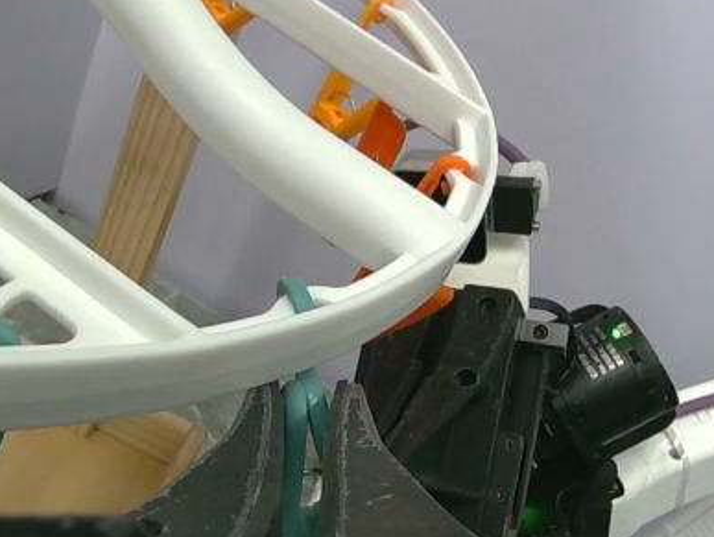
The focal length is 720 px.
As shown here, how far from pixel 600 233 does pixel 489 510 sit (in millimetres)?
558

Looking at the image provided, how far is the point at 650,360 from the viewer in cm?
34.2

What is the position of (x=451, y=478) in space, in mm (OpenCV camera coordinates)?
(32, 72, 243)

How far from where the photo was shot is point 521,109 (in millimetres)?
732

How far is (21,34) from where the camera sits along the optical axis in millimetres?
748

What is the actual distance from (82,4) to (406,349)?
2.309 ft

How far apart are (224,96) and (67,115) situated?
0.810m

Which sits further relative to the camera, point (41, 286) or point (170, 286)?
point (170, 286)

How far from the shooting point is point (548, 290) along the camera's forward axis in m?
0.787

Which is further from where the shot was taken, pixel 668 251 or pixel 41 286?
pixel 668 251

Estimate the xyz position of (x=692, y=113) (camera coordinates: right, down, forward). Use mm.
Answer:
(313, -144, 684)

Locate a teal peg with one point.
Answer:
[299,456]

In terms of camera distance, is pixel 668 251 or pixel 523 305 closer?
pixel 523 305

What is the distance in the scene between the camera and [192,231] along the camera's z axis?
2.992 ft

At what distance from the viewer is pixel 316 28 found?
0.710 ft

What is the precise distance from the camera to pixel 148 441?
646 millimetres

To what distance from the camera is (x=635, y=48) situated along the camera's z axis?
681 millimetres

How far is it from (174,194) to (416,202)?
379mm
